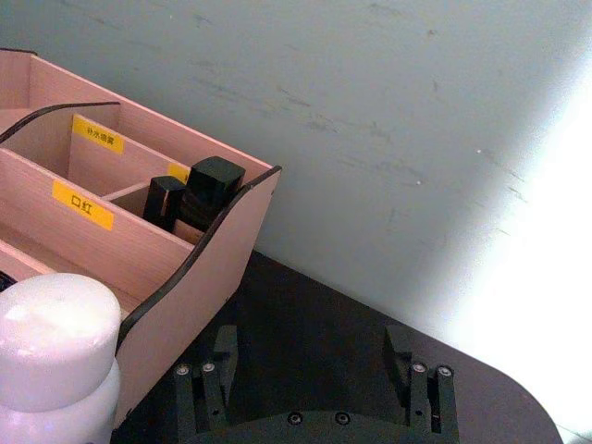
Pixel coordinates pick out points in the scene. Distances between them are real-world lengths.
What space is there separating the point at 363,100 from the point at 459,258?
0.20 m

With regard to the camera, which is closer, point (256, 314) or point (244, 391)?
point (244, 391)

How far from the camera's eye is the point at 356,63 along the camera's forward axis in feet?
1.17

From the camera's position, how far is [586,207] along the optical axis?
345mm

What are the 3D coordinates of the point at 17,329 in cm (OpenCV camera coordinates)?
(-7.5, 2.9, 9.8)

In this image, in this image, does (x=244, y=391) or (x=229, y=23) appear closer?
(x=244, y=391)

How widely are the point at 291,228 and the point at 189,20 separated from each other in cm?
25.5

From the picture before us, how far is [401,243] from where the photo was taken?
16.05 inches

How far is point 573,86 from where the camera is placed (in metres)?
0.32

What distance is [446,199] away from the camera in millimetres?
378

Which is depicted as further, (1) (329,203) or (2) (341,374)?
(1) (329,203)

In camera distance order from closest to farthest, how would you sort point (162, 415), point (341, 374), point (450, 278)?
point (162, 415) < point (341, 374) < point (450, 278)

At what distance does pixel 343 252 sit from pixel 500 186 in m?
0.18

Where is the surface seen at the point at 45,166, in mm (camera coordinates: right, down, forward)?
(-198, -44, 289)

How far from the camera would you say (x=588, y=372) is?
40.0 cm

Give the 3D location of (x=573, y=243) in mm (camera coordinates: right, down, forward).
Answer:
(279, 21, 359)

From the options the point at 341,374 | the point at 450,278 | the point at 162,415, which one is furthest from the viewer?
the point at 450,278

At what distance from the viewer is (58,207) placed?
0.25 metres

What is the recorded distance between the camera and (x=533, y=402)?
0.38m

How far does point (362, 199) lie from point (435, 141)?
0.312 ft

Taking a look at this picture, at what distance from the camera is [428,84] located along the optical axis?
0.35 meters

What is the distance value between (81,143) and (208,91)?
15.9 cm

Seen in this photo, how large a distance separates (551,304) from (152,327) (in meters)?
0.40
